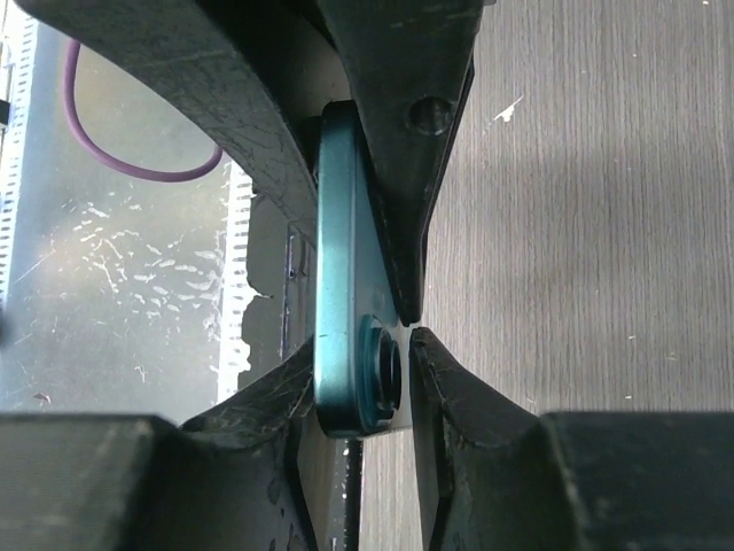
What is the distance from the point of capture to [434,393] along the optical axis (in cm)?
9.1

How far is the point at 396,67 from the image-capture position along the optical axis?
75 mm

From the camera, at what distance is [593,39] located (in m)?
0.32

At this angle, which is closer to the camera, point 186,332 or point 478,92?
point 478,92

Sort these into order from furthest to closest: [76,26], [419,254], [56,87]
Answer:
1. [56,87]
2. [419,254]
3. [76,26]

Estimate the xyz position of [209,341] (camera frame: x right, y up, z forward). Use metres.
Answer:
(-0.136, -0.057, 0.434)

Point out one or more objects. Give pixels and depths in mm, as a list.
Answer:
- teal phone (342, 276): 93 mm

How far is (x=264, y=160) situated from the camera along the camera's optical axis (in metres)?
0.10

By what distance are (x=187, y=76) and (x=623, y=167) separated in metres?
0.29

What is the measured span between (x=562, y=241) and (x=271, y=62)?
0.873ft

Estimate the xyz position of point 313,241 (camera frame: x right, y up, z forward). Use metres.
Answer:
(-0.013, 0.008, 0.124)

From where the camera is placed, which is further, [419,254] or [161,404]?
[161,404]

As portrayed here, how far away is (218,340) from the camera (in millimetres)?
430

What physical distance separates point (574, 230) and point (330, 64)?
0.24 meters

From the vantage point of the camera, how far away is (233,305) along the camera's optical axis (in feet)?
1.40

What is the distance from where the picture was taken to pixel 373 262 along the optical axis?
0.11m

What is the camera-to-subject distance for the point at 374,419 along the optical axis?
9.6 cm

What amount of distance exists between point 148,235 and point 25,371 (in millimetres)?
228
